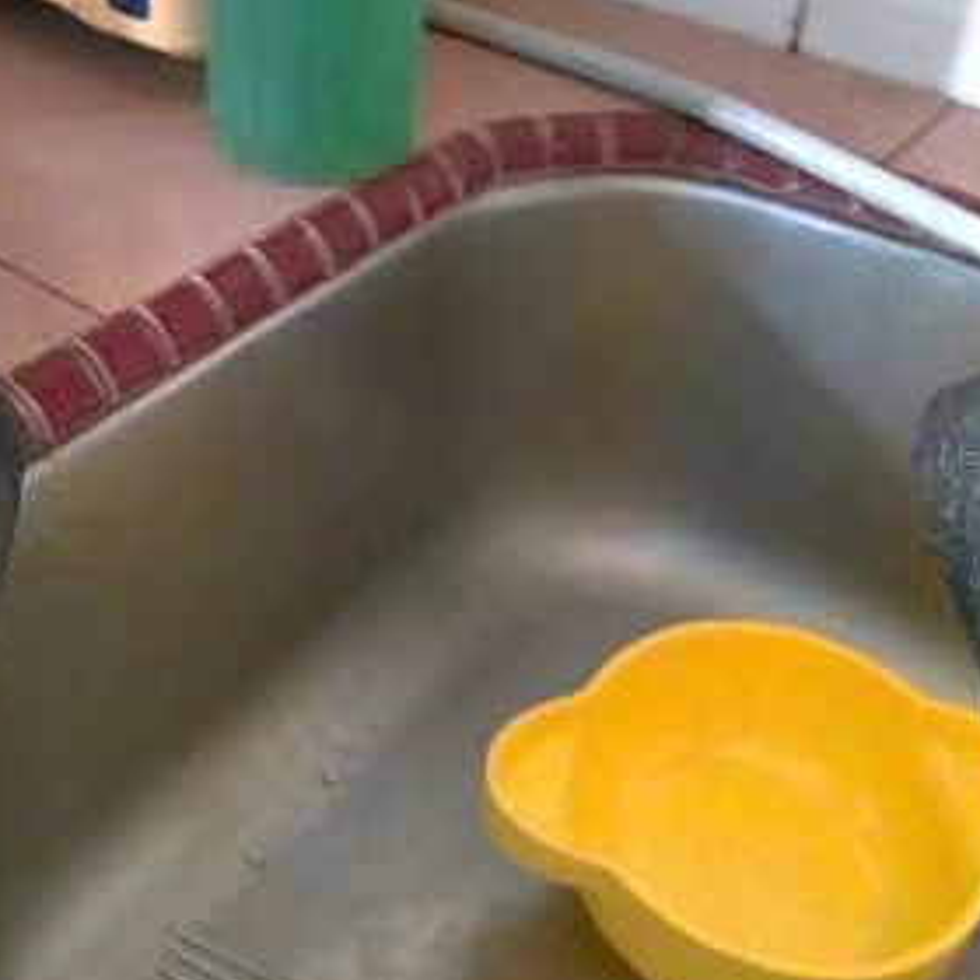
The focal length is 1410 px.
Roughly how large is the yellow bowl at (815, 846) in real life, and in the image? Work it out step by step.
Actual span ≈ 10.6 cm
Opposite edges: (614, 662), (946, 967)
Span in the image = sqrt((946 - 614)^2 + (967 - 662)^2) = 451 px
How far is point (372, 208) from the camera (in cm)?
38.7
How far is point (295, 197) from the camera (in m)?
0.387
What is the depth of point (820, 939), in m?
0.343
